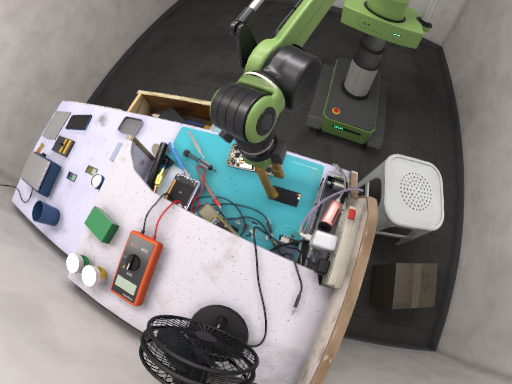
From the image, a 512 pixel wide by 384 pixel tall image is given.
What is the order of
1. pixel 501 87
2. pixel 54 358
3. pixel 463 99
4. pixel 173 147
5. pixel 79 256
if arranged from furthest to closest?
pixel 463 99
pixel 501 87
pixel 173 147
pixel 79 256
pixel 54 358

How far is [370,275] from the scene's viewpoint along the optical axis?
1.202 m

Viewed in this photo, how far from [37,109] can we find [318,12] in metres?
2.074

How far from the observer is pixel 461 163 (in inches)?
51.42

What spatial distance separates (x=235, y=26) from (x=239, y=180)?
0.389 meters

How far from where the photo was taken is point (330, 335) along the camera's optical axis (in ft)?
1.000

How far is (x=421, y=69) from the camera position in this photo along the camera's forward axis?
1.693 metres

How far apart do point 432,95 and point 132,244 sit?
2.364 m

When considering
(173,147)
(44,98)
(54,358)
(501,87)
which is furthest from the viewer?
(44,98)

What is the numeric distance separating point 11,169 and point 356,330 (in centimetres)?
265.0

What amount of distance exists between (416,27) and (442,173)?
43.24 inches

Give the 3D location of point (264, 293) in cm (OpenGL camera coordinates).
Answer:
(1.6, -18.6, -40.8)

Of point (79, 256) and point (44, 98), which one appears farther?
point (44, 98)

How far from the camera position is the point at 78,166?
0.681m

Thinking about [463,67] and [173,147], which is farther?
[463,67]

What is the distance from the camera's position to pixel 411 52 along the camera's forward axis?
1.775m

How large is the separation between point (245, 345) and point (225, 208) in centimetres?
34.7

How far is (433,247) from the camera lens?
1209 millimetres

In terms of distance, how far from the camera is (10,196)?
776mm

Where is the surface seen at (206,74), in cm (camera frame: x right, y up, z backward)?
(-40.6, 96.4, -176.0)

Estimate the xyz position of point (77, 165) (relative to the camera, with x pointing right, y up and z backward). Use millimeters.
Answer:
(-641, 95, -683)

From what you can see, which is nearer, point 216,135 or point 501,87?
point 216,135

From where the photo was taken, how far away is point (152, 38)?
6.722ft
